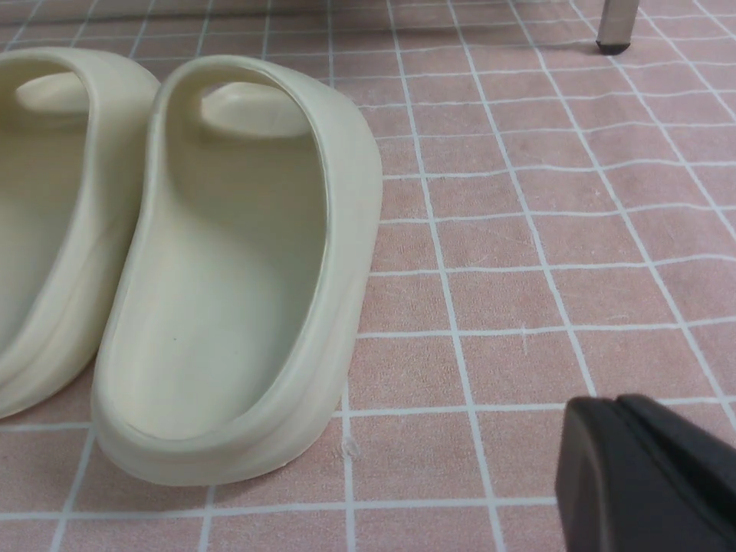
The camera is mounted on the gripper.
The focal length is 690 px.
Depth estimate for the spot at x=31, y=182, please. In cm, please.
Depth: 34.2 cm.
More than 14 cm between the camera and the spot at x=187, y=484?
yes
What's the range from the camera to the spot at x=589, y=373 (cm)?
I'd estimate 29.1 cm.
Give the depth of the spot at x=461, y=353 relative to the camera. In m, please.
Estimated at 0.302 m.
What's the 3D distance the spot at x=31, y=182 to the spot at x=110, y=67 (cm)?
Around 7.1 cm.
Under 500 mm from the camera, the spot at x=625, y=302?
yes
